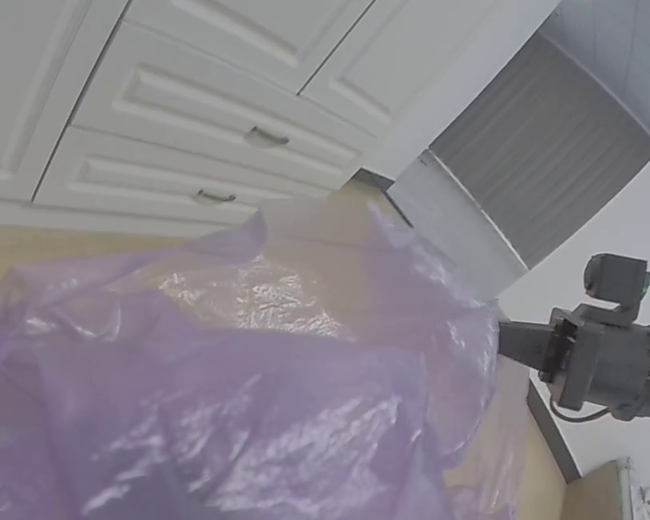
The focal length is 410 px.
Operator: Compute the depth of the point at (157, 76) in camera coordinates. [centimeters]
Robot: 54.5
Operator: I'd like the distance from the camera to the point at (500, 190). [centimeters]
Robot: 586.5
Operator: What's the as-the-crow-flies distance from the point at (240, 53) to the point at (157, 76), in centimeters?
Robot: 14.4
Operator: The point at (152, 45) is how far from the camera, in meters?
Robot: 0.497
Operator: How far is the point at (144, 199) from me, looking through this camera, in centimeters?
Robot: 76.5
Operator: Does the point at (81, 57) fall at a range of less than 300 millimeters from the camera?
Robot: No
